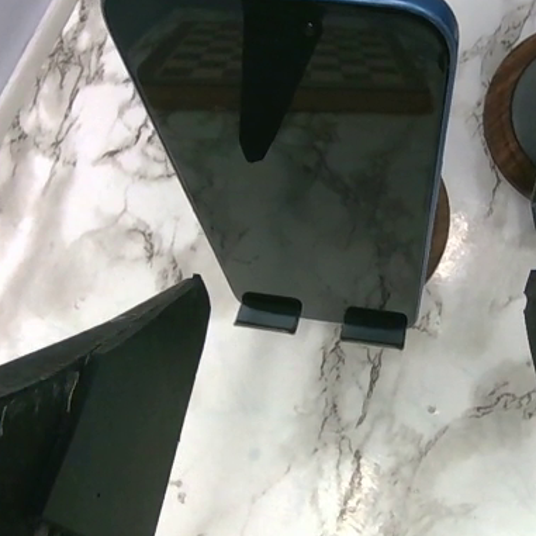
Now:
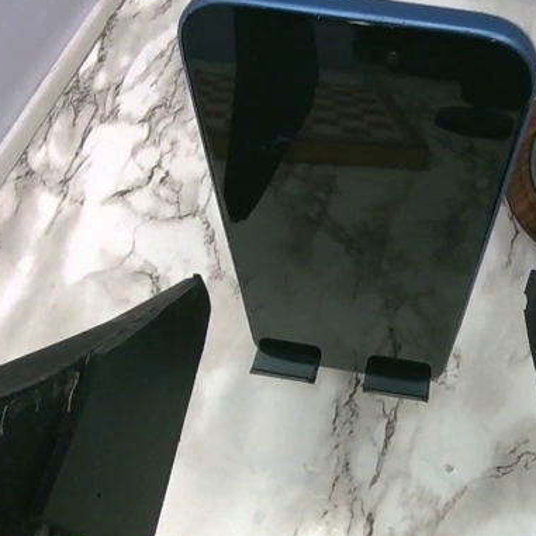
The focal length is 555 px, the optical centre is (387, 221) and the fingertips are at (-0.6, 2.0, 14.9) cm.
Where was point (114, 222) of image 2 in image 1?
[106, 182]
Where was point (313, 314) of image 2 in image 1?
[305, 264]
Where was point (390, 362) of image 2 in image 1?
[367, 312]
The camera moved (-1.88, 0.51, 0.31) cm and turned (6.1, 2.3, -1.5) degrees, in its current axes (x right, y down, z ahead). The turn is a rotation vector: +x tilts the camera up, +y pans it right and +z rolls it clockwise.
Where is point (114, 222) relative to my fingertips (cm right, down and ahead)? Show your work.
Same point in image 1: (106, 182)
Lens distortion: small
With the camera's turn undone = (106, 182) rotated by (-6.1, -2.3, 1.5) degrees = (79, 233)
Shift in x = 79 - 114 = -35 px
Pixels from centre = 79 - 387 = -308 px
Depth = (focal length * move right - pixels from centre * move ahead) / shift = (555 * (-1.88) - (-308) * 0.31) / (-35) = (-1043.4 - (-95.48)) / (-35) = -947.92 / (-35) = 27.1 cm
Right of the camera = (x - centre x) * depth / focal length = (114 - 387) * 27.1 / 555 = -13.3 cm
Down from the camera = (y - centre y) * depth / focal length = (222 - 221) * 27.1 / 555 = 0.0 cm
From the fingertips = (right, down, depth) - fingertips = (-13.3, 0.0, 27.1) - (-0.6, 2.0, 14.9) = (-12.7, -2.0, 12.2) cm
Would the fingertips close on that exact spot? no
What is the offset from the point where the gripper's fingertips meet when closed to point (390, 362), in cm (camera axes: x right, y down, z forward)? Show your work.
Same point in image 1: (367, 312)
Lens distortion: small
With the camera's turn undone = (367, 312) rotated by (-6.1, -2.3, 1.5) degrees = (341, 373)
Shift in x = 341 - 390 = -49 px
Pixels from centre = 341 - 387 = -46 px
Depth = (focal length * move right - pixels from centre * move ahead) / shift = (555 * (-1.88) - (-46) * 0.31) / (-49) = (-1043.4 - (-14.26)) / (-49) = -1029.14 / (-49) = 21.0 cm
Right of the camera = (x - centre x) * depth / focal length = (390 - 387) * 21.0 / 555 = 0.1 cm
Down from the camera = (y - centre y) * depth / focal length = (362 - 221) * 21.0 / 555 = 5.3 cm
From the fingertips = (right, down, depth) - fingertips = (0.1, 5.3, 21.0) - (-0.6, 2.0, 14.9) = (0.7, 3.3, 6.1) cm
Would the fingertips close on that exact spot? no
